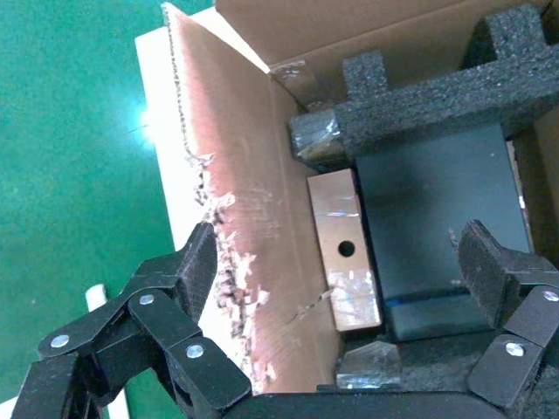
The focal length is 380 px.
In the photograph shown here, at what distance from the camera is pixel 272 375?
263 millimetres

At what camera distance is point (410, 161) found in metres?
0.404

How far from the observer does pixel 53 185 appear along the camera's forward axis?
1.321m

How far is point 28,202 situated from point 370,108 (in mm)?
1399

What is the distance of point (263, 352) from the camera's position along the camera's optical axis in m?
0.257

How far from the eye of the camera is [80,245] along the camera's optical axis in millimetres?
1305

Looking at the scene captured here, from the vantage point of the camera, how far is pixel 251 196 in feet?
0.946

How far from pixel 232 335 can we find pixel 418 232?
25.0cm

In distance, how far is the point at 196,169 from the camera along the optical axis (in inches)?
9.09

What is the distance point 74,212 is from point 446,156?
124.6cm

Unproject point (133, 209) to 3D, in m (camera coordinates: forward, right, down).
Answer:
(1.232, -0.454, -0.001)

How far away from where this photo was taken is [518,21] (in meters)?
0.273

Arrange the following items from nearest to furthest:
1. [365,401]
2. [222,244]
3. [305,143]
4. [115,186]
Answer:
1. [365,401]
2. [222,244]
3. [305,143]
4. [115,186]

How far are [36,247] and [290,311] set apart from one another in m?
1.349

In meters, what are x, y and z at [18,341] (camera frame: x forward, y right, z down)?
(1.421, -0.923, 0.472)

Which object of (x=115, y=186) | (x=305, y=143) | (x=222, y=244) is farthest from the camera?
(x=115, y=186)

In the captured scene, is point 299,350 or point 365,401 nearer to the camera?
point 365,401

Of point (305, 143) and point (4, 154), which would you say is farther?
point (4, 154)

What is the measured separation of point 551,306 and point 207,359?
3.45 inches

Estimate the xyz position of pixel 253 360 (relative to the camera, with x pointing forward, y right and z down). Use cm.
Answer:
(24.4, -1.6, 9.7)

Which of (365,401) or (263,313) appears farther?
(263,313)

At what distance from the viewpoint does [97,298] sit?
1.277 m

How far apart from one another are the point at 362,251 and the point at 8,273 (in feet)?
4.813
